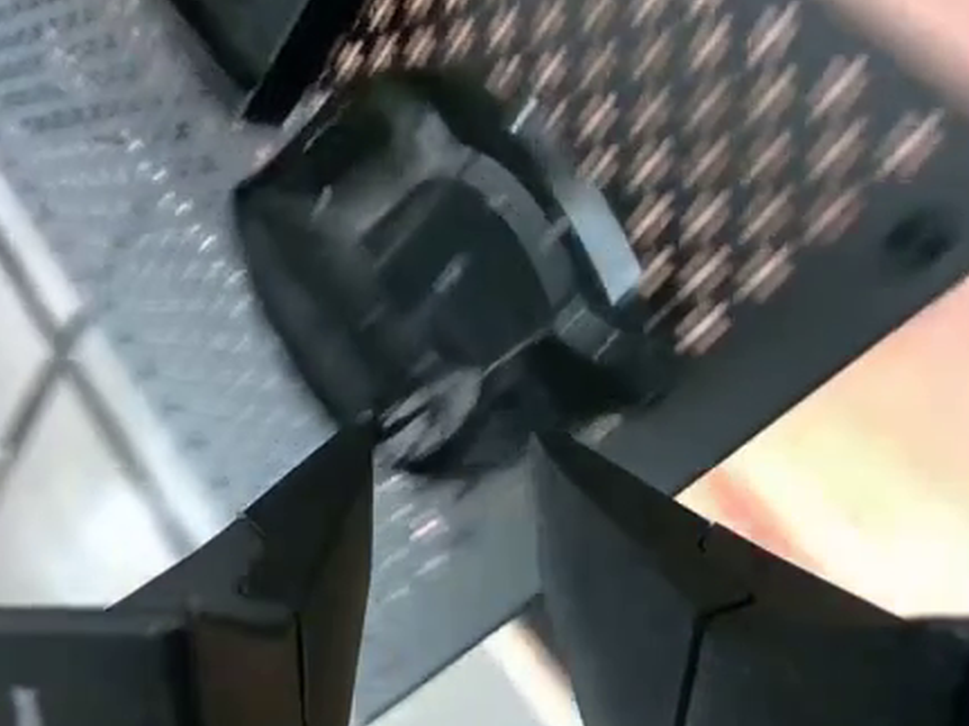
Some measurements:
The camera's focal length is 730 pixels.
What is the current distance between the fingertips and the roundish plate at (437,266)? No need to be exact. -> approx. 7 centimeters
